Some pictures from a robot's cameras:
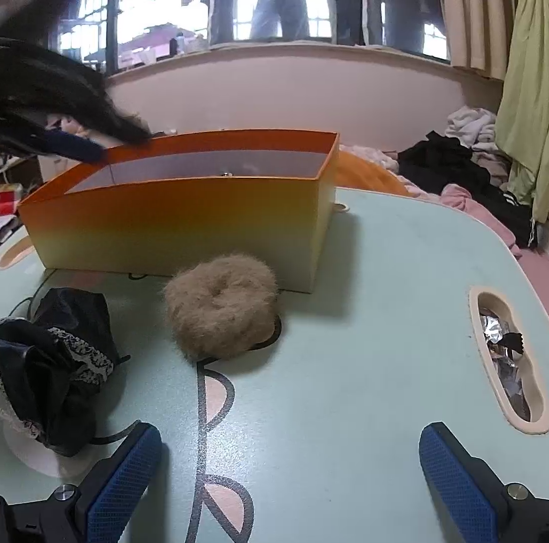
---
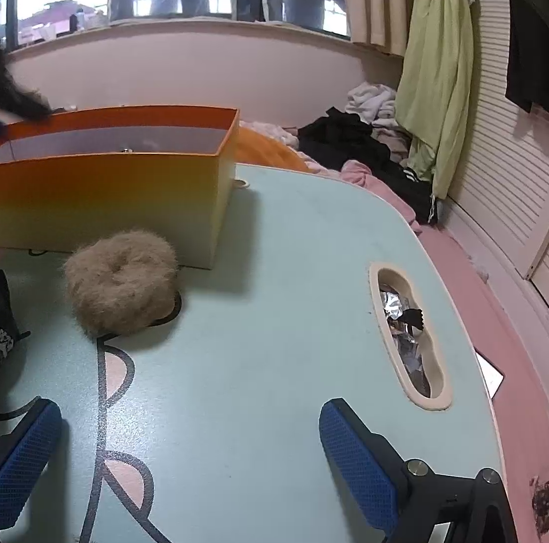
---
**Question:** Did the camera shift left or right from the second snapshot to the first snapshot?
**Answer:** left

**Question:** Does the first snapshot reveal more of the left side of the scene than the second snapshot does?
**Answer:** yes

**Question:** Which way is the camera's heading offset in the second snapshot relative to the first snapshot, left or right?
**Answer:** right

